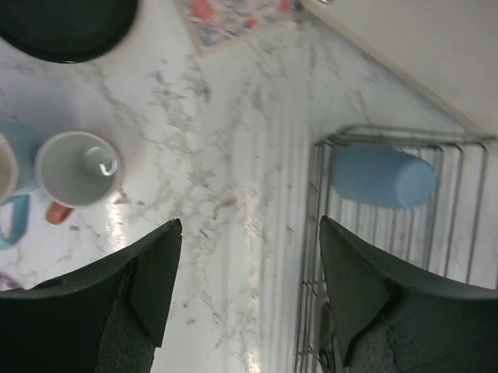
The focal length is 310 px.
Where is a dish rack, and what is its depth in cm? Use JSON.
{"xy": [441, 236], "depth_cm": 49.4}
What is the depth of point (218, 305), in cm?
41.3
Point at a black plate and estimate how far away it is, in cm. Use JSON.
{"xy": [63, 31], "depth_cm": 30.4}
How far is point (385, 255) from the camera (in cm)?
9.6
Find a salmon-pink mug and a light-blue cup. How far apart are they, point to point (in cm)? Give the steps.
Salmon-pink mug: pixel (78, 167), depth ≈ 31.7 cm
Light-blue cup: pixel (376, 175), depth ≈ 32.6 cm
Difference across the image ≈ 31.4 cm
Depth difference = 32.6 − 31.7 = 0.9 cm
Total distance = √(difference across the image² + depth difference²) = √(31.4² + 0.9²) = 31.4 cm
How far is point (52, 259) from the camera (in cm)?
35.2
